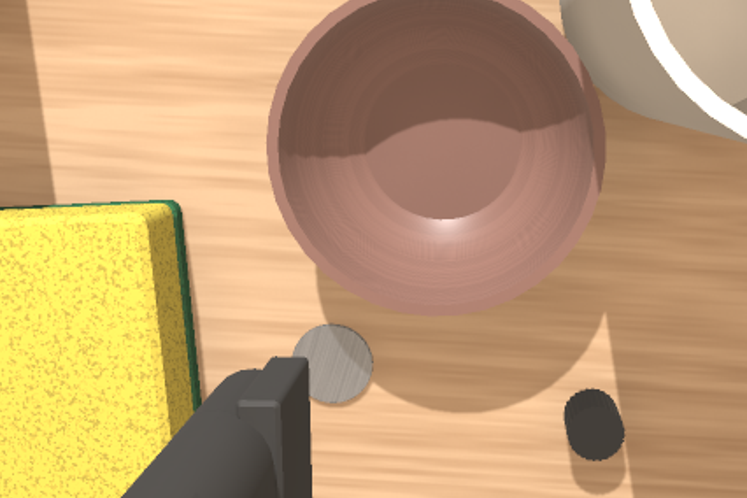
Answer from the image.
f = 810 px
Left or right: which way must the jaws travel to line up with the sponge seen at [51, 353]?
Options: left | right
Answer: left
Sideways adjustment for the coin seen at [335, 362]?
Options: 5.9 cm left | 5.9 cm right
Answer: 5.9 cm left
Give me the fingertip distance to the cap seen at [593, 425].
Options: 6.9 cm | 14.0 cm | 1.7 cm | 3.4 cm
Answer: 14.0 cm
